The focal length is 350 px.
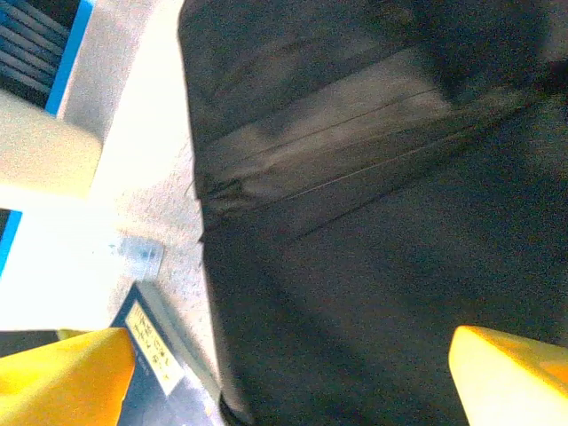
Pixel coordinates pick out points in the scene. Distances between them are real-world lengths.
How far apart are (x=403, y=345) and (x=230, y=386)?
10.8cm

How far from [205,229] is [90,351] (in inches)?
8.74

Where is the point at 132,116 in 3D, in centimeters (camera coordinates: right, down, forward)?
(-20.2, -13.2, 45.8)

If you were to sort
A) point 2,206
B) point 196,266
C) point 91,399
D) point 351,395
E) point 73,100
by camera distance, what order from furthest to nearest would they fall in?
point 73,100, point 2,206, point 196,266, point 351,395, point 91,399

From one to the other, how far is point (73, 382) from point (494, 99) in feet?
0.70

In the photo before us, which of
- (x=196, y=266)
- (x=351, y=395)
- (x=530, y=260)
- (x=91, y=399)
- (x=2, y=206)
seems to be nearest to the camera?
(x=91, y=399)

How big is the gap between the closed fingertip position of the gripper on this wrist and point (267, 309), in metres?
0.14

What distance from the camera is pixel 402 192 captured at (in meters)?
0.21

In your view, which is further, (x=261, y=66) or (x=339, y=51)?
(x=261, y=66)

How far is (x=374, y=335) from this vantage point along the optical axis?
198 millimetres

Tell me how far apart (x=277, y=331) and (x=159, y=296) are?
187 millimetres

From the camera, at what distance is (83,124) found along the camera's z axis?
0.52m

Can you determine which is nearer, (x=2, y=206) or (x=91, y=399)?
(x=91, y=399)

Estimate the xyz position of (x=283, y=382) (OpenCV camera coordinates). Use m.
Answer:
(-0.001, 0.102, 0.211)

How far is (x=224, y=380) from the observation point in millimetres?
220

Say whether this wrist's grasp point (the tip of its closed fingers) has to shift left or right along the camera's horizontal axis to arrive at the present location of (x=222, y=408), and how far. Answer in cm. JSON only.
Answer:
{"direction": "left", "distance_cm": 4.0}

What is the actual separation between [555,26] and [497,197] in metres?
0.09

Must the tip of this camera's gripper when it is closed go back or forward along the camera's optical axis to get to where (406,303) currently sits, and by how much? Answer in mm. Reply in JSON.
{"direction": "forward", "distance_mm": 99}

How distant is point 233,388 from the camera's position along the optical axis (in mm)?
213

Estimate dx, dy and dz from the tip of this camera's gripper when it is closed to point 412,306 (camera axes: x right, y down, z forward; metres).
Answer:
(0.069, 0.015, 0.098)

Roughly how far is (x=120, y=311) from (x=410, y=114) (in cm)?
34.1

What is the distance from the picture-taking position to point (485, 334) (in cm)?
8.2

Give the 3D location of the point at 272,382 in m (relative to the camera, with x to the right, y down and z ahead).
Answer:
(-0.008, 0.102, 0.212)

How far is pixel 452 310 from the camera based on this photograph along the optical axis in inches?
7.06

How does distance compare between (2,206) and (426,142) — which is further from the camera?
(2,206)

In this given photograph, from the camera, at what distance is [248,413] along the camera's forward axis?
0.20 m

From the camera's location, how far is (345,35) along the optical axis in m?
0.20
